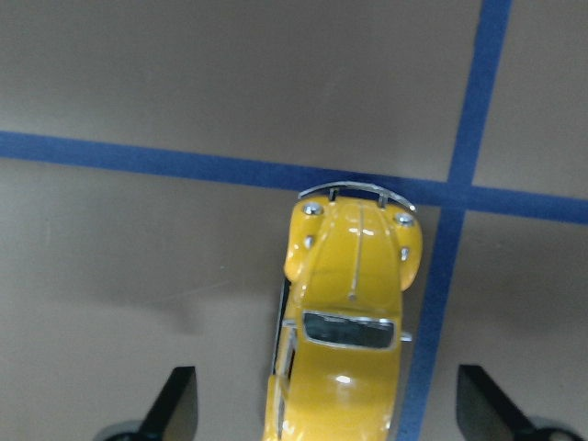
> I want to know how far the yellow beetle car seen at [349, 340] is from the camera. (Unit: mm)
About 140 mm.
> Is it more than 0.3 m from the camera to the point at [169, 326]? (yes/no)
No
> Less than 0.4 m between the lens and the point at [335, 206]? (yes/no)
Yes
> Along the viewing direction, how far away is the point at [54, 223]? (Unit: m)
Close to 0.169 m.
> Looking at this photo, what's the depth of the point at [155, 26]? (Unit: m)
It's roughly 0.155 m from the lens.
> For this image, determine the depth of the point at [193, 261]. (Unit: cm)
Estimated at 17.4 cm.
